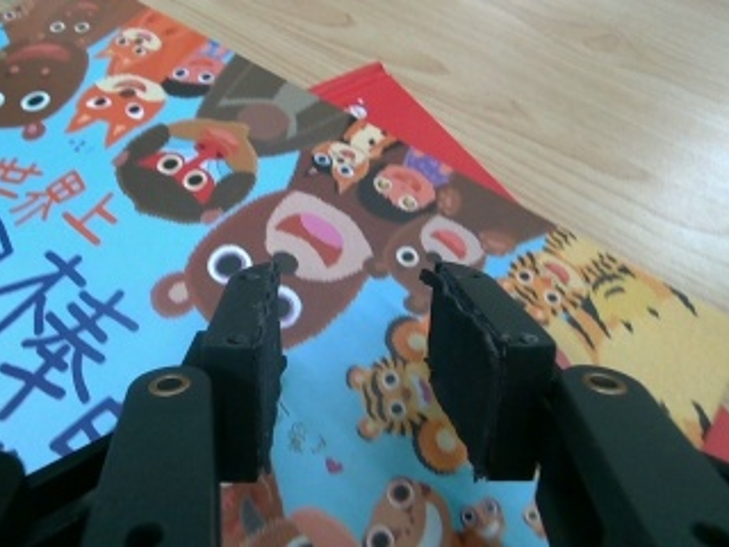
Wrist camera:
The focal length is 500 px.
**Depth to point (267, 306), please. Answer in m. Tell me briefly.**
It's roughly 0.082 metres from the lens.

**Can you measure the cover seen at (5, 229) to point (452, 101)? Answer in m. Tell me briefly.**
About 0.158 metres apart.

**dist point (438, 497) to point (267, 306)? Answer in m. Tell me briefly.**
Roughly 0.053 metres.

